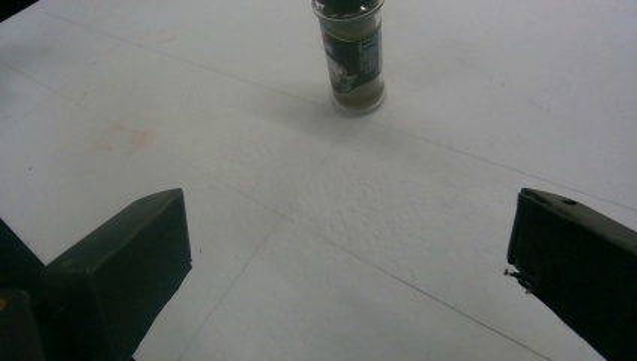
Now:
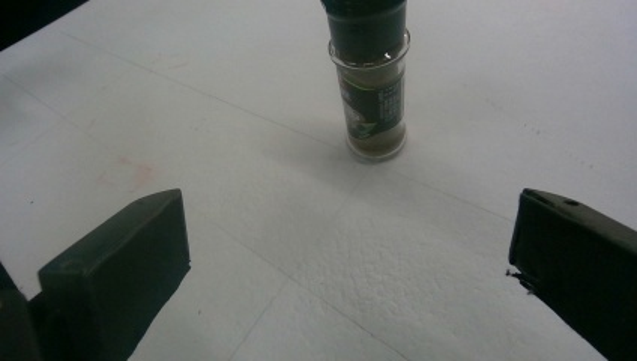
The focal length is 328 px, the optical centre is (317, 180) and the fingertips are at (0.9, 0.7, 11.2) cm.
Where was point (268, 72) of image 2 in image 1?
[255, 42]
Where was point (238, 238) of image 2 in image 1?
[233, 187]
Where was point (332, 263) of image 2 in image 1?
[321, 202]
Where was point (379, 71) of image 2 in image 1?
[358, 22]
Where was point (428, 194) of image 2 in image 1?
[407, 140]
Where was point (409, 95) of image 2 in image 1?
[387, 54]
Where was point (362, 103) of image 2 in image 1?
[344, 55]
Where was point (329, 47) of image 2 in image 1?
[313, 3]
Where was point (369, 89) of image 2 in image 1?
[350, 41]
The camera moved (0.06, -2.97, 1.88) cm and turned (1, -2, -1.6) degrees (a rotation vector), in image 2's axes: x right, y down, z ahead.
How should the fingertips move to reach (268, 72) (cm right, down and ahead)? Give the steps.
Same point in image 1: (255, 42)
Lens distortion: small
With the camera's turn undone = (255, 42) rotated by (-1, 2, 1.6) degrees = (271, 48)
Parallax in y = 48 - 72 = -24 px
Pixels from centre = 48 - 180 = -132 px
Depth = (focal length * move down - pixels from centre * move ahead) / parallax = (328 * (-2.97) - (-132) * 1.88) / (-24) = (-974.16 - (-248.16)) / (-24) = -726 / (-24) = 30.2 cm
Right of the camera = (x - centre x) * depth / focal length = (268 - 317) * 30.2 / 328 = -4.5 cm
Down from the camera = (y - centre y) * depth / focal length = (72 - 180) * 30.2 / 328 = -9.9 cm
Offset = (right, down, depth) - fingertips = (-4.5, -9.9, 30.2) - (0.9, 0.7, 11.2) = (-5.4, -10.6, 19.0) cm
Would closing now pinch that exact spot? no
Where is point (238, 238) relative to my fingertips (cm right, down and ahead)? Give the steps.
Same point in image 1: (233, 187)
Lens distortion: small
With the camera's turn undone = (233, 187) rotated by (-1, 2, 1.6) degrees = (245, 190)
Parallax in y = 190 - 238 = -48 px
Pixels from centre = 190 - 180 = 10 px
Depth = (focal length * move down - pixels from centre * move ahead) / parallax = (328 * (-2.97) - 10 * 1.88) / (-48) = (-974.16 - 18.8) / (-48) = -992.96 / (-48) = 20.7 cm
Right of the camera = (x - centre x) * depth / focal length = (238 - 317) * 20.7 / 328 = -5.0 cm
Down from the camera = (y - centre y) * depth / focal length = (238 - 180) * 20.7 / 328 = 3.7 cm
Offset = (right, down, depth) - fingertips = (-5.0, 3.7, 20.7) - (0.9, 0.7, 11.2) = (-5.9, 3.0, 9.5) cm
Would closing now pinch that exact spot? no
